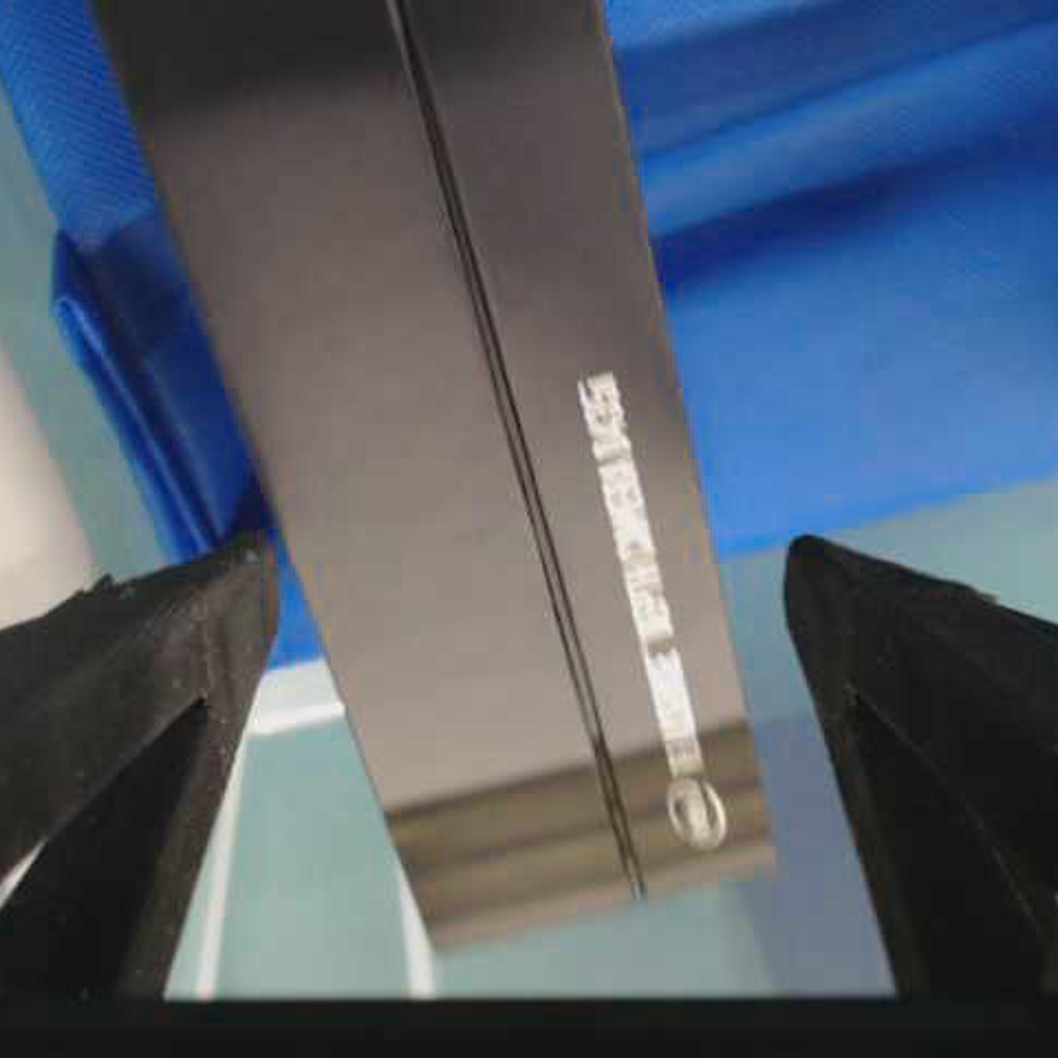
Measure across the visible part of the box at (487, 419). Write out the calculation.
Actual size ≈ 5.1 cm
Edge pixels: (267, 476), (674, 371)
Size in pixels = √((674 − 267)² + (476 − 371)²) = 420 px
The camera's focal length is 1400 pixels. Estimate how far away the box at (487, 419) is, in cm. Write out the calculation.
Depth = focal length × actual size ÷ size in pixels = 1400 × 5.1 ÷ 420 = 17.0 cm
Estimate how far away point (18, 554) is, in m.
0.192
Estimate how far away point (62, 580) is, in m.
0.206
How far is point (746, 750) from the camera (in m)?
0.196
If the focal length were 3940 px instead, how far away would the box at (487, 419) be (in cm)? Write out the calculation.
Depth = focal length × actual size ÷ size in pixels = 3940 × 5.1 ÷ 420 = 47.8 cm
